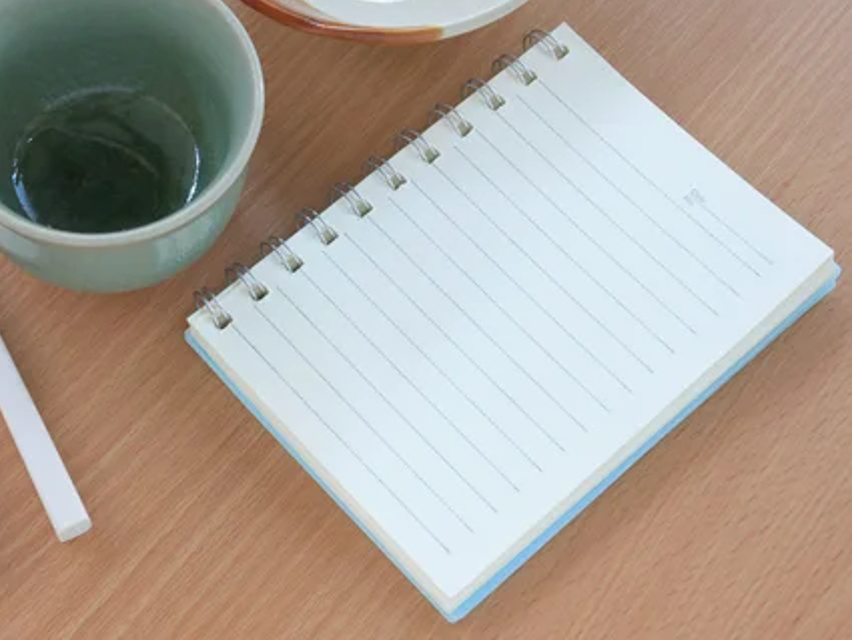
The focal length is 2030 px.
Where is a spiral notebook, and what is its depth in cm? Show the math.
Pixel: (506, 315)
Opposite edges: (289, 448), (734, 177)
Size in the image = sqrt((734 - 289)^2 + (448 - 177)^2) = 521 px
Real size: about 15.6 cm
Distance = focal length * real size / size in the image = 2030 * 15.6 / 521 = 60.8 cm
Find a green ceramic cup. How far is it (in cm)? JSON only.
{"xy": [89, 55], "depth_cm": 60.1}
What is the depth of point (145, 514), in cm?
59.0
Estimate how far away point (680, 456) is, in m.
0.598
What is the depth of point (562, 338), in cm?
60.3
